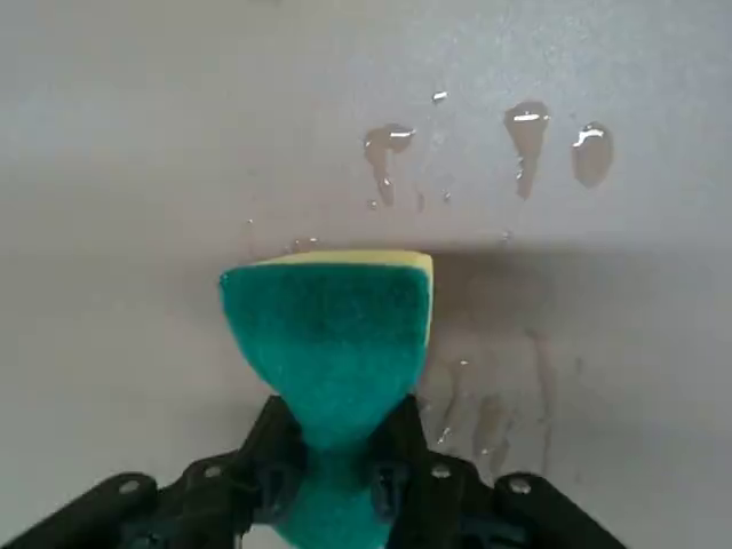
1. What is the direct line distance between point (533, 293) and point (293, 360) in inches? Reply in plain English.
In the real scene, point (533, 293) and point (293, 360) are separated by 3.3in, point to point.
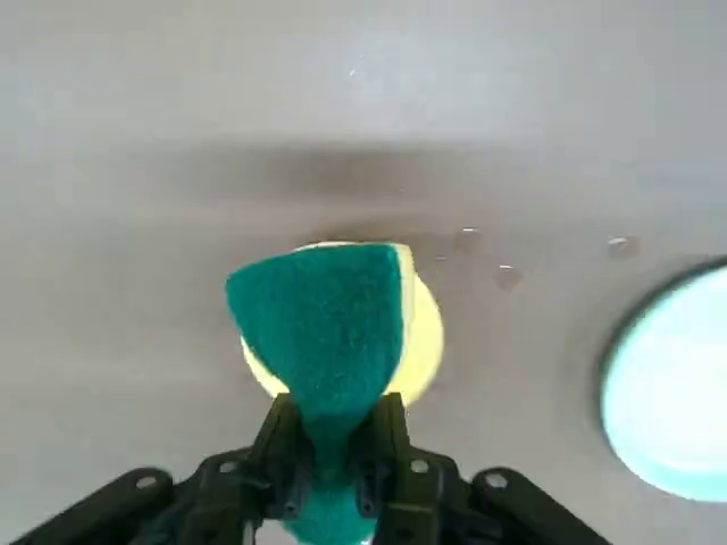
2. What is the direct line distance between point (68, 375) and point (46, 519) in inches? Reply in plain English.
In the real scene, point (68, 375) and point (46, 519) are separated by 6.1in, point to point.
